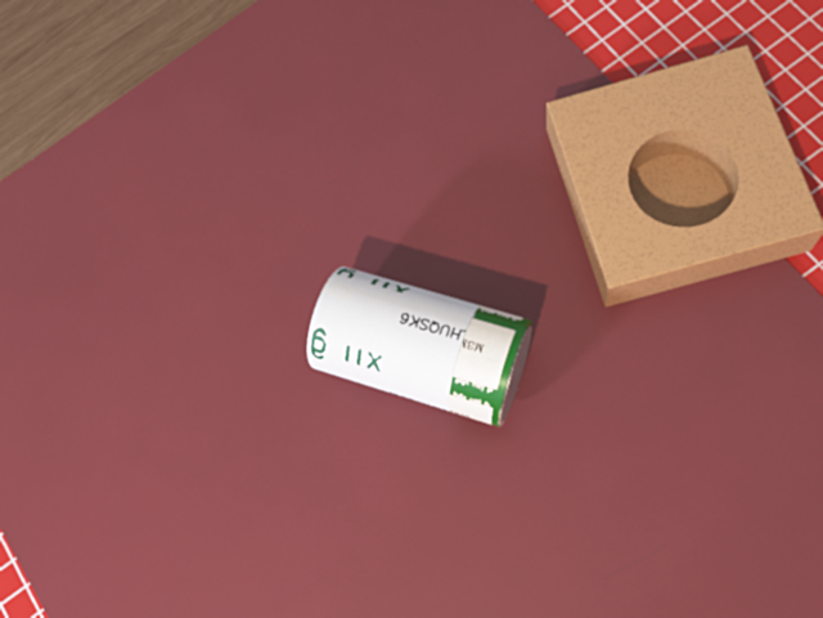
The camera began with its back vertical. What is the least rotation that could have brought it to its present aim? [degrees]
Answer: 70 degrees
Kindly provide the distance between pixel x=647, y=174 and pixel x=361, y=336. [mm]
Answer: 112 mm
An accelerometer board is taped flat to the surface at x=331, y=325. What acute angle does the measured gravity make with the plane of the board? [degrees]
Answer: 70 degrees
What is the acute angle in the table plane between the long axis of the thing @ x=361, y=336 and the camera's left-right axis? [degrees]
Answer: 19 degrees
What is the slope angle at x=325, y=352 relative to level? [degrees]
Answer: 52 degrees
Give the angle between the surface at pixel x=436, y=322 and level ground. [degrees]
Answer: 15 degrees
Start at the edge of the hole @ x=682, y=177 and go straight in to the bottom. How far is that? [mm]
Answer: 17 mm
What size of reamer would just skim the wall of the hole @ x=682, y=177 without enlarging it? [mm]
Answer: 33 mm
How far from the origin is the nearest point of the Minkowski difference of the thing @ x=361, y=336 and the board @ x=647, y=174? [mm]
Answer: 25 mm
